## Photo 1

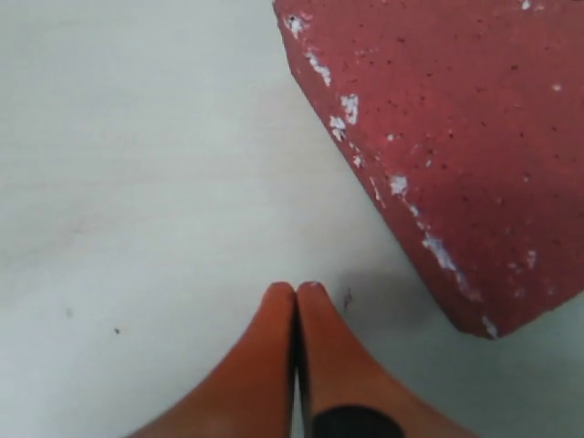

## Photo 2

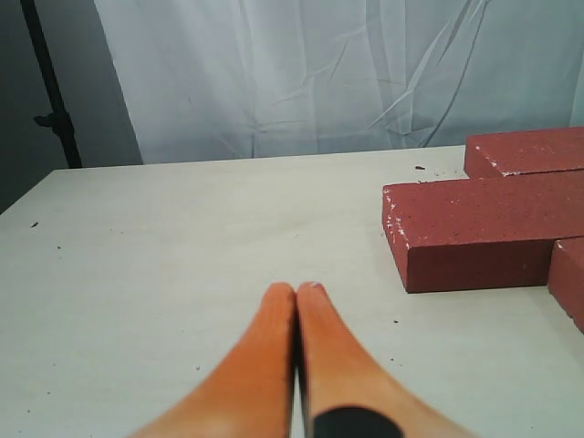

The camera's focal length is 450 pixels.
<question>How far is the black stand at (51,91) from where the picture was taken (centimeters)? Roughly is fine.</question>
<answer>about 69 centimetres</answer>
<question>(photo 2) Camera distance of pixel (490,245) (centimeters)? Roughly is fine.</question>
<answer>about 37 centimetres</answer>
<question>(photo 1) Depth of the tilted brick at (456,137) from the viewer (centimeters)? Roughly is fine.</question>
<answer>about 12 centimetres</answer>
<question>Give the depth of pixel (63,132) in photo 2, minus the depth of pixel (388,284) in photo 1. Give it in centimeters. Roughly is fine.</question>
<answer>55 centimetres</answer>
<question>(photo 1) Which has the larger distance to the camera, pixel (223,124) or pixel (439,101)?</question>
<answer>pixel (223,124)</answer>
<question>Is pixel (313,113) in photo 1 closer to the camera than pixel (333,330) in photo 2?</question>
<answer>no</answer>
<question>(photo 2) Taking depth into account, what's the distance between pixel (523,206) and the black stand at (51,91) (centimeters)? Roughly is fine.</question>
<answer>about 66 centimetres</answer>
